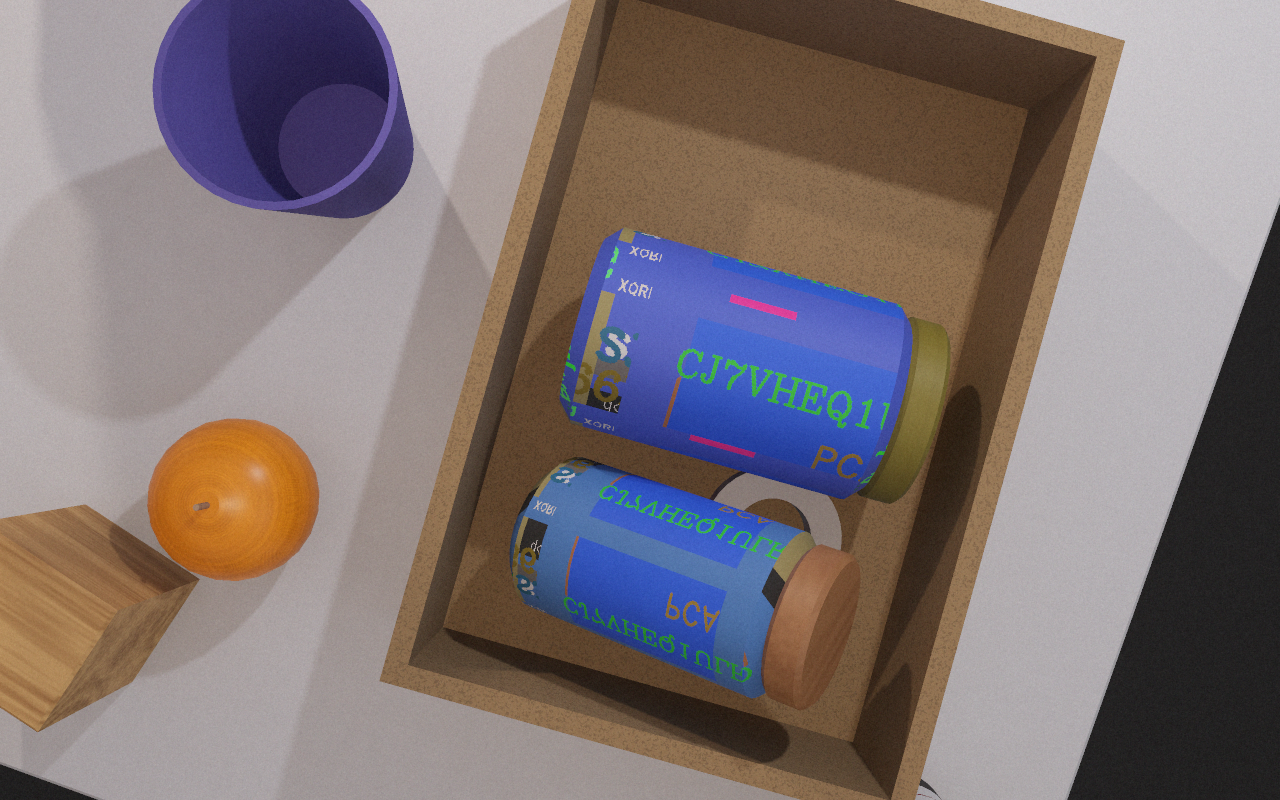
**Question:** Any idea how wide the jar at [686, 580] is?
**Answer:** Roughly 6.1 cm

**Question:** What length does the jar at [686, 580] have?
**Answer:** Roughly 13.1 cm

